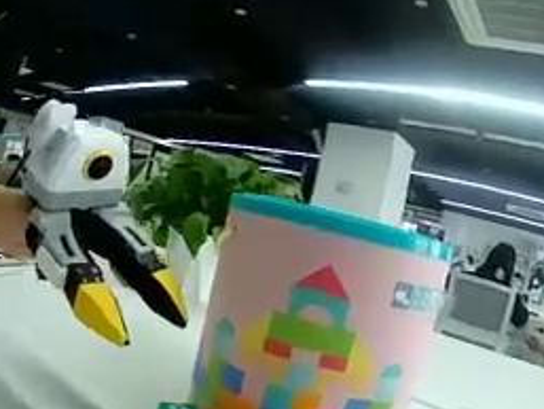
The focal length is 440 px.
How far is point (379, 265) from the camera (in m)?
0.289
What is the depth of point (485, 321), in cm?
236.9
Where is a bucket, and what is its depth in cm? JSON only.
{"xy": [324, 295], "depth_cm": 29.6}
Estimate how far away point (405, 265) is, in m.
0.292
